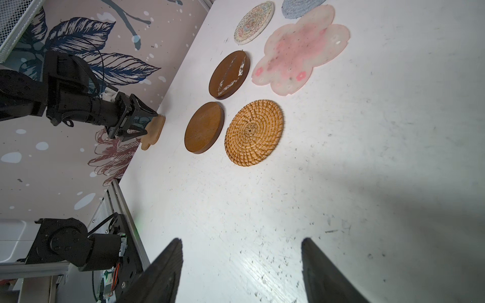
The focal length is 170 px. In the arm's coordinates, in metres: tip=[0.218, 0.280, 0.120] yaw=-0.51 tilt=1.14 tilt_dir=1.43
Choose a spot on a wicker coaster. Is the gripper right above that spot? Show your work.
Wicker coaster: pixel (255, 129)
Going straight down, the gripper lands at: (307, 250)
Error right in the image ≈ -0.045 m
Error up in the image ≈ 0.155 m
Image right, in the arm's axes = (cos(yaw), sin(yaw)) = (cos(-0.51), sin(-0.51)) = (0.873, -0.488)
Image up, in the arm's axes = (-sin(yaw), cos(yaw)) = (0.488, 0.873)
Move = error right * image right + error up * image up = -0.045 * (0.873, -0.488) + 0.155 * (0.488, 0.873) = (0.036, 0.157) m
Target = tip + move = (0.218, 0.280) + (0.036, 0.157) = (0.254, 0.437) m
Length of the move = sqrt(0.036^2 + 0.157^2) = 0.161 m
Lined up (within 0.02 m)? 0.161 >= 0.02, so no
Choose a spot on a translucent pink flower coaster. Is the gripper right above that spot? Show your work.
Translucent pink flower coaster: pixel (302, 45)
Going straight down, the gripper lands at: (307, 250)
Error right in the image ≈ 0.051 m (measured in the arm's xy plane; from this camera angle, the point appears left of the landing spot)
Error up in the image ≈ 0.265 m
Image right, in the arm's axes = (cos(yaw), sin(yaw)) = (cos(-0.51), sin(-0.51)) = (0.873, -0.488)
Image up, in the arm's axes = (-sin(yaw), cos(yaw)) = (0.488, 0.873)
Move = error right * image right + error up * image up = 0.051 * (0.873, -0.488) + 0.265 * (0.488, 0.873) = (0.174, 0.206) m
Target = tip + move = (0.218, 0.280) + (0.174, 0.206) = (0.392, 0.486) m
Length of the move = sqrt(0.174^2 + 0.206^2) = 0.270 m
Lined up (within 0.02 m)? 0.270 >= 0.02, so no
